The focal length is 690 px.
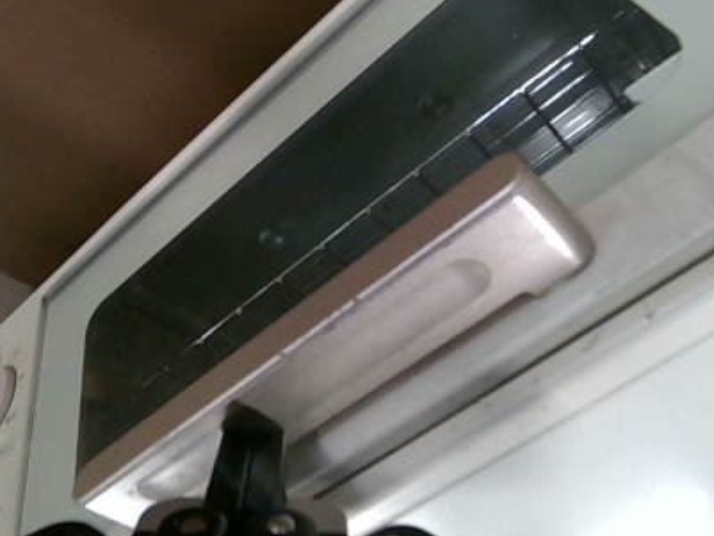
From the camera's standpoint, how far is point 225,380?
0.152 metres

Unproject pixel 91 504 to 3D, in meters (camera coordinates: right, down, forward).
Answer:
(-0.066, 0.059, 0.169)

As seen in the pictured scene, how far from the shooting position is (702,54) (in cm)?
15.3

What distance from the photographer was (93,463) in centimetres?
17.4

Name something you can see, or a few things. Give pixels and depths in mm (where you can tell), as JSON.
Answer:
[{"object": "oven door", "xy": [333, 239], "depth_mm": 277}, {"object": "long silver bar handle", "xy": [389, 308], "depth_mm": 138}, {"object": "wire rack", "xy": [511, 132]}]

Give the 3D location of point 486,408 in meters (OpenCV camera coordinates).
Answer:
(0.026, 0.029, 0.145)

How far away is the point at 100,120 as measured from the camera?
0.979ft

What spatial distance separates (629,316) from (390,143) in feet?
0.469

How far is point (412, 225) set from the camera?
0.448ft

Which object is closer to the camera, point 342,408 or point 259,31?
point 342,408

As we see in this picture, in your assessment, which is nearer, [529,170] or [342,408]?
[529,170]

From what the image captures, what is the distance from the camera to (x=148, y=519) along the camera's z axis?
127 mm

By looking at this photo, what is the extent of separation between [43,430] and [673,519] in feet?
0.717

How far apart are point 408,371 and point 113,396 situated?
15.5 cm

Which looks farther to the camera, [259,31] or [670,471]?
[259,31]

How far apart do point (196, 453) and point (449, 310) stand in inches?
2.69

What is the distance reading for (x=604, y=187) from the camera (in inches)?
6.06

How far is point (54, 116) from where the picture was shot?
0.953 feet
